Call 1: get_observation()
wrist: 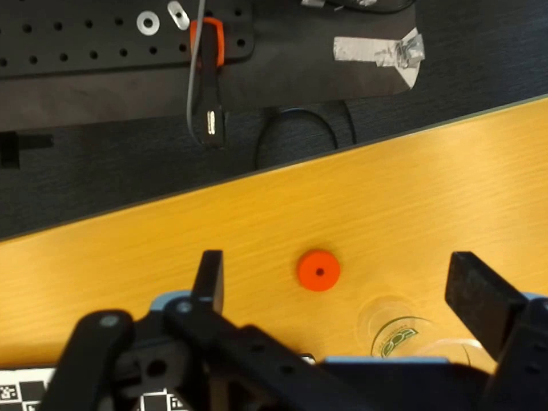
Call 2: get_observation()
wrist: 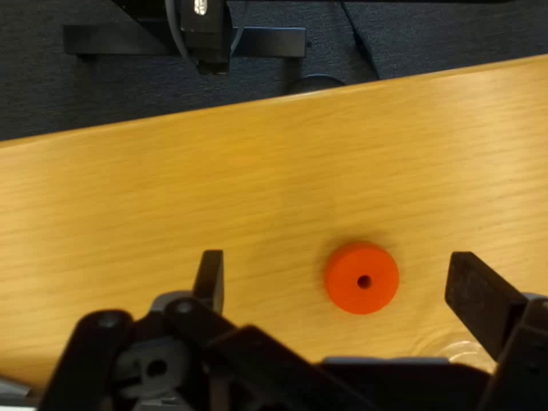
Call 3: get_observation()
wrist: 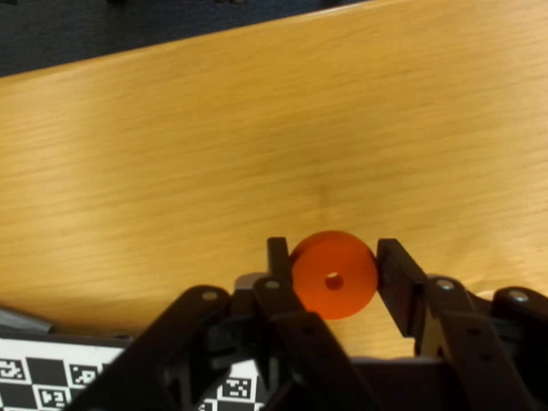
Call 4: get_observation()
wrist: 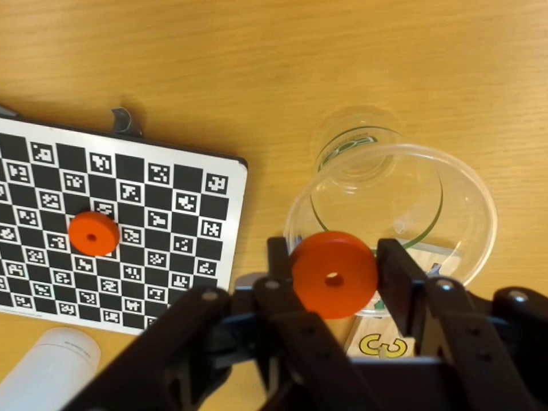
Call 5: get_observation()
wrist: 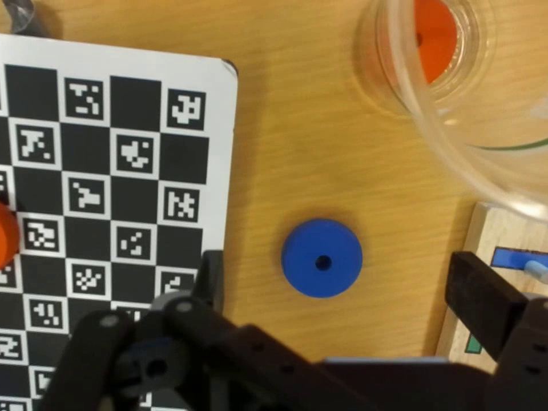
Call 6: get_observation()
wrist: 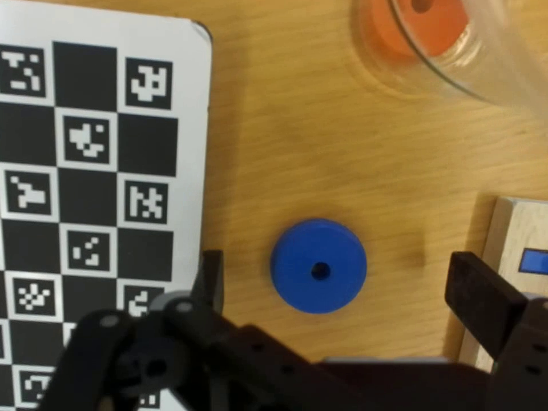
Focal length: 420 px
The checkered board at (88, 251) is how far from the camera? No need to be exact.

15 centimetres

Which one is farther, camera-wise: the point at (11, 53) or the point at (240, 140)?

The point at (240, 140)

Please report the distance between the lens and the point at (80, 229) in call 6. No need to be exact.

15 centimetres

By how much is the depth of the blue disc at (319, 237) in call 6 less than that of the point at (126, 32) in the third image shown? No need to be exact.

100 centimetres

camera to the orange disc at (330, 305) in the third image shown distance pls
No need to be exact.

17 centimetres

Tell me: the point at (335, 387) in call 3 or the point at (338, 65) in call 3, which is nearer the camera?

The point at (335, 387) in call 3

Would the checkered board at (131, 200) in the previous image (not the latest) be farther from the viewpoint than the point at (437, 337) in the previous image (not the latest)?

No

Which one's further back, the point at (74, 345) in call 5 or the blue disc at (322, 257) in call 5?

The blue disc at (322, 257) in call 5

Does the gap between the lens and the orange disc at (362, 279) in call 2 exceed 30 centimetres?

No

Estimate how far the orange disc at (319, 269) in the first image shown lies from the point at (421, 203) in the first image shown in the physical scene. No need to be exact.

11 centimetres

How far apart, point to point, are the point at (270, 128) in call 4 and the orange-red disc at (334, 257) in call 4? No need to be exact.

15 centimetres

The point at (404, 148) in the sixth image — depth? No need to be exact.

17 centimetres

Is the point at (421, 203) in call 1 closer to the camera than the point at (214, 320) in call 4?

No

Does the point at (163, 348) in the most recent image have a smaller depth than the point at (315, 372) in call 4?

No

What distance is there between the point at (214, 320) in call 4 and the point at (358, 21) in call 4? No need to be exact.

21 centimetres

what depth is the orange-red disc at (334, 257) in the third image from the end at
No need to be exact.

16 centimetres

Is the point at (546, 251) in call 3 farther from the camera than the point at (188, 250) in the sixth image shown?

Yes

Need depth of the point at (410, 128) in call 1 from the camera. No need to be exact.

144 centimetres

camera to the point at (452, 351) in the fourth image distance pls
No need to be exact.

9 centimetres

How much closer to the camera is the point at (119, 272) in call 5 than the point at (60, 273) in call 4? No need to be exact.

16 centimetres

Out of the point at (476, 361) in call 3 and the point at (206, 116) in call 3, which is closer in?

The point at (476, 361) in call 3

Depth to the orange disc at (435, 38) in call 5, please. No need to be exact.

17 centimetres

